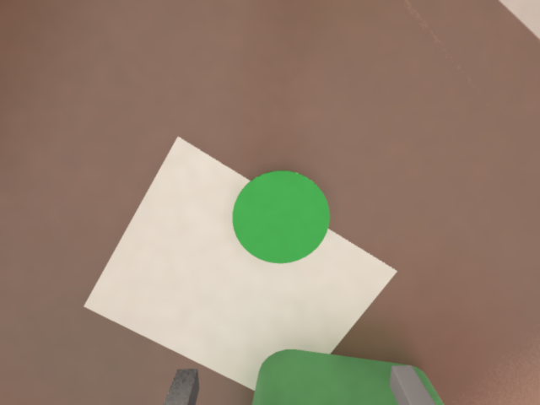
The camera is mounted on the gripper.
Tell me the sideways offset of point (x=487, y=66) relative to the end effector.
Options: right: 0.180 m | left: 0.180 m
right: 0.180 m
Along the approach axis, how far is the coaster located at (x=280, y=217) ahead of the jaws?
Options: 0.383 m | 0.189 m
0.189 m
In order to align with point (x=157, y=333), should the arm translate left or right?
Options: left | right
left
